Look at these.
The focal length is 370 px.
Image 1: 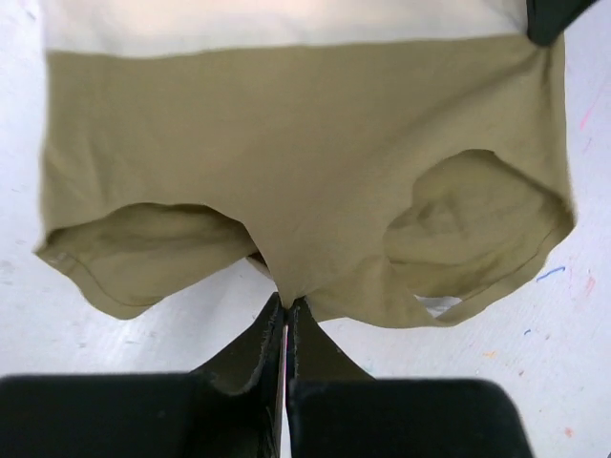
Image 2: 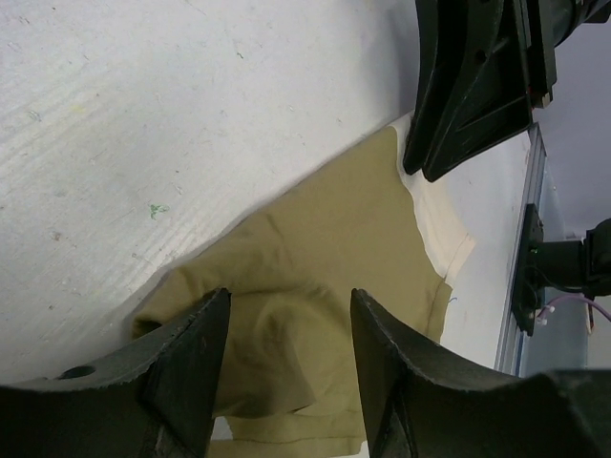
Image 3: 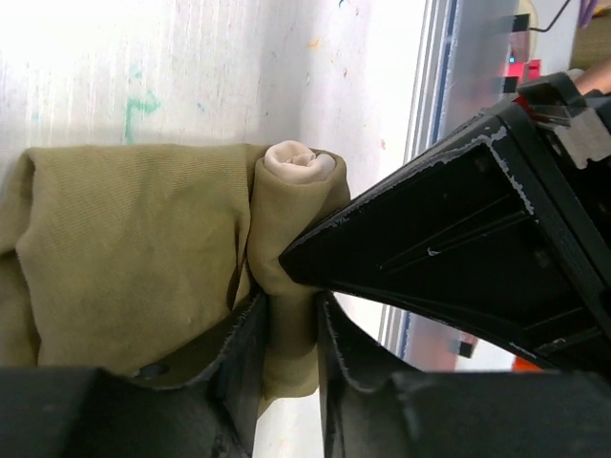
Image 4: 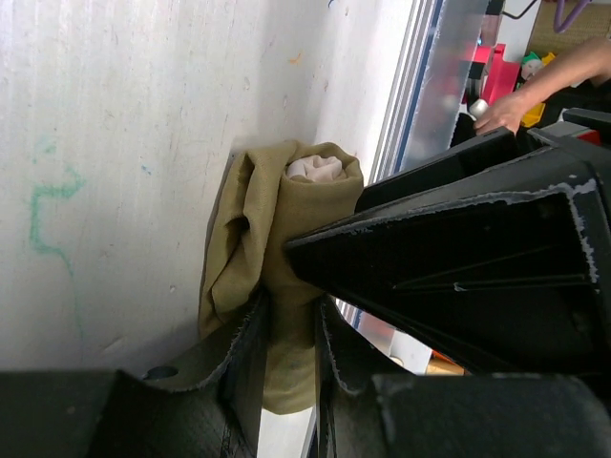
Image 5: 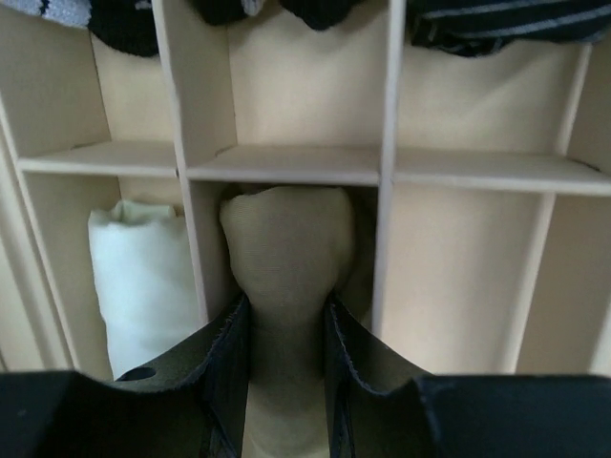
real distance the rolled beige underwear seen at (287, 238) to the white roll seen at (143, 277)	6.0 cm
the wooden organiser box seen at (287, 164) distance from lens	11.0 cm
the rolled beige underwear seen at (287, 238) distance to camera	11.3 cm
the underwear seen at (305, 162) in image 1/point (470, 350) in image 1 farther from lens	Point (470, 350) in image 1
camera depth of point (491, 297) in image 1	23.5 cm
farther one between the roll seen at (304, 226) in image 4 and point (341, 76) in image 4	Point (341, 76) in image 4
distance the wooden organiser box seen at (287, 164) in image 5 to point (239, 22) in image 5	5.8 cm
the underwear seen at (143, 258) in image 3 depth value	9.8 cm
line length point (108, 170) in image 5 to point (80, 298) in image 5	6.1 cm
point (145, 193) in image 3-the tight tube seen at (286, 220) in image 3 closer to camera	Point (145, 193) in image 3
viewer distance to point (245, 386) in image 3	8.5 cm
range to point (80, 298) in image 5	14.4 cm
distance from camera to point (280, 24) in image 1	19.9 cm
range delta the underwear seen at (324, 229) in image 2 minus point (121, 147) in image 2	7.2 cm
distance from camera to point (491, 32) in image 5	8.3 cm
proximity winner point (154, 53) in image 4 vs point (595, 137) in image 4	Point (154, 53) in image 4
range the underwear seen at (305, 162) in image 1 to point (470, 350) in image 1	17.2 cm
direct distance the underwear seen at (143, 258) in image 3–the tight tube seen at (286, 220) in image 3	4.7 cm
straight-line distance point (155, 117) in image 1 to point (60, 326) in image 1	12.4 cm
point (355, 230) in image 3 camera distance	11.7 cm
